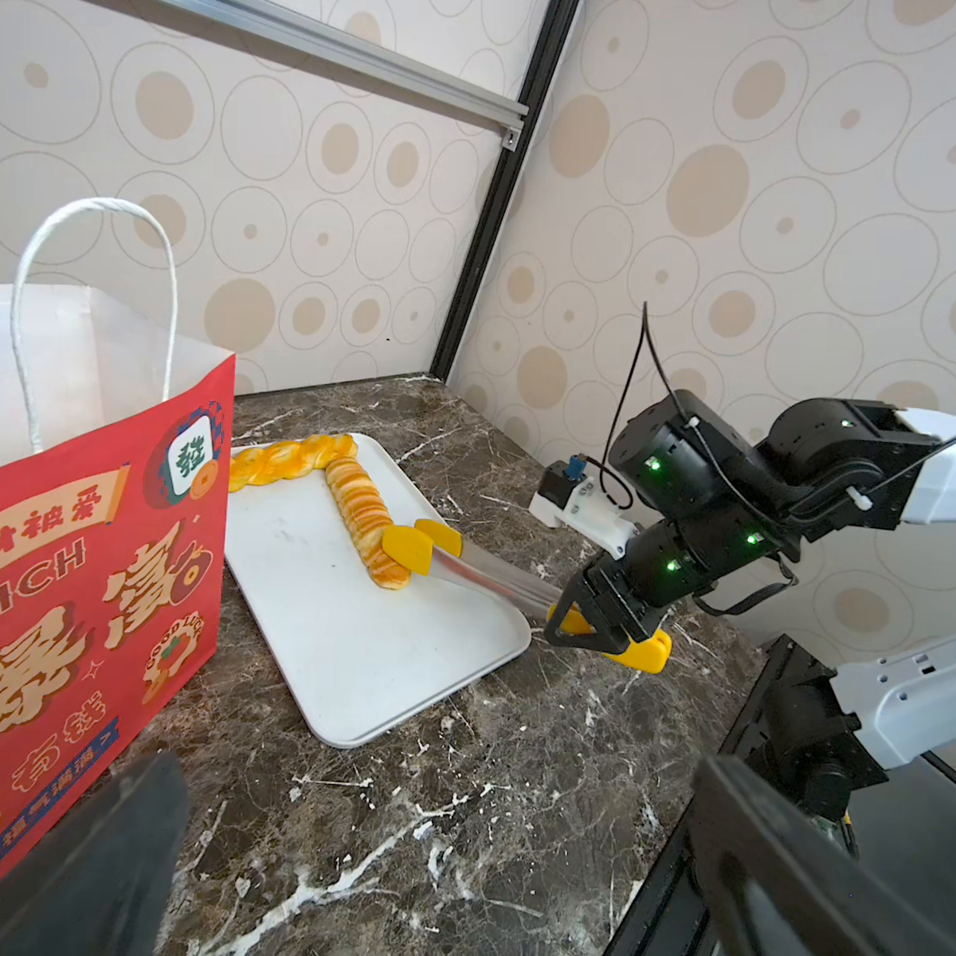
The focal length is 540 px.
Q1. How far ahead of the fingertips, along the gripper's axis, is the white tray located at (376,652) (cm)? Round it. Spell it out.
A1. Thirty-three centimetres

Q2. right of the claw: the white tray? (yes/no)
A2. No

